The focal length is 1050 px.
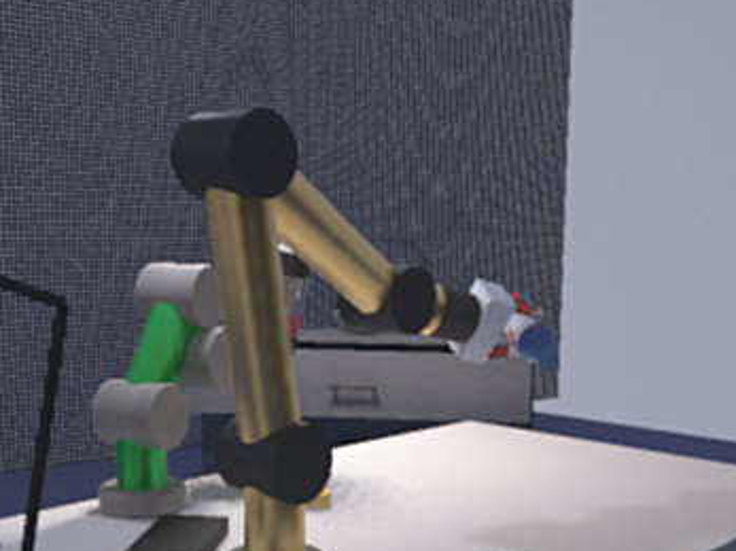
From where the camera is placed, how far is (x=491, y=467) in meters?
1.782

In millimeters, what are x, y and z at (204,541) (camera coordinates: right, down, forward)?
(-200, 325, 1265)

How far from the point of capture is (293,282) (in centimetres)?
177.9

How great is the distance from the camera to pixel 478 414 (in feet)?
7.655

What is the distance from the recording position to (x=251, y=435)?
1137 mm

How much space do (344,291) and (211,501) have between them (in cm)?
44.1

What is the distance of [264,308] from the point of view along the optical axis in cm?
111.3

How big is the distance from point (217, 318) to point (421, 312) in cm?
35.6

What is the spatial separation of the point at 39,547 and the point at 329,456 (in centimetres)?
42.6

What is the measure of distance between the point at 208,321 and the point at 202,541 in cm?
39.1

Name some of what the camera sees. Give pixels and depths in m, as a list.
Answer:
- box (174, 545): 1.247 m
- bottle (533, 340): 1.473 m

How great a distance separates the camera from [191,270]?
5.068ft

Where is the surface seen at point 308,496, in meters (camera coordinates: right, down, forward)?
(-0.066, 0.244, 1.145)

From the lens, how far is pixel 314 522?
1437 mm

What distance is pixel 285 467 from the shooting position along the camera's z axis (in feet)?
3.670
